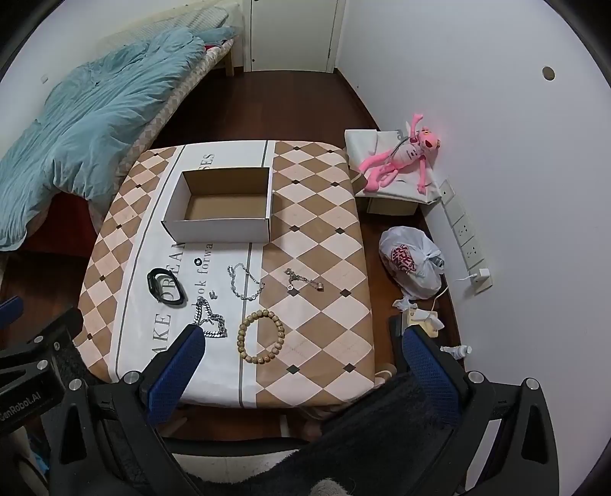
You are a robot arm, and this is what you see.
[request] Please tell me the depth of the tied plastic bag at (412, 263) as seen from the camera. [cm] Digits only.
[reply] 72.4
[request] What's the depth to the pink plush toy at (401, 157) in cm? Digits only.
[reply] 85.2
[request] What's the camera's distance to the spot at (349, 400) in cm? Digits only.
[reply] 30.3
[request] what's the gap in depth from the table at (325, 244) to the power strip at (466, 233)
[cm] Digits only.
[reply] 27.1
[request] Which of these is closer to the viewer: the open cardboard box at (222, 208) or the black wristband at (166, 286)?
[reply] black wristband
[request] In terms of distance from the camera, does the spot at (183, 117) exceed the spot at (214, 330)? Answer yes or no.
[reply] Yes.
[request] If you measured from the camera, would the spot at (158, 379) or the spot at (324, 258) be closer?
[reply] spot at (158, 379)
